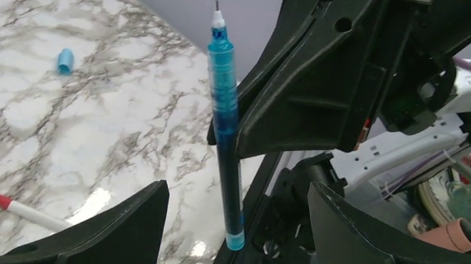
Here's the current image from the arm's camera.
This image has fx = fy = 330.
Which way, and how far, should the hand shift sideways to be centered on the red-ended pen at pixel <49, 222>? (Unit: centimetres) Roughly is fine. Use a full sentence.
With respect to the gripper tips, the lateral displacement of the red-ended pen at pixel <49, 222> is 23 cm left.
How far are you from the thick light blue pen at pixel <223, 81>? Measure from the fingertips. (Unit: centimetres) Roughly is fine. Use a full sentence.
From the fingertips, the distance to the thick light blue pen at pixel <223, 81> comes to 6 cm.
Measured only along the gripper's pointing direction, how far away from the fingertips is the red-ended pen at pixel <49, 222>? (Unit: centimetres) Roughly is fine. Use a full sentence.
Along the tool axis, the red-ended pen at pixel <49, 222> sits beyond the tool tip by 10 cm.
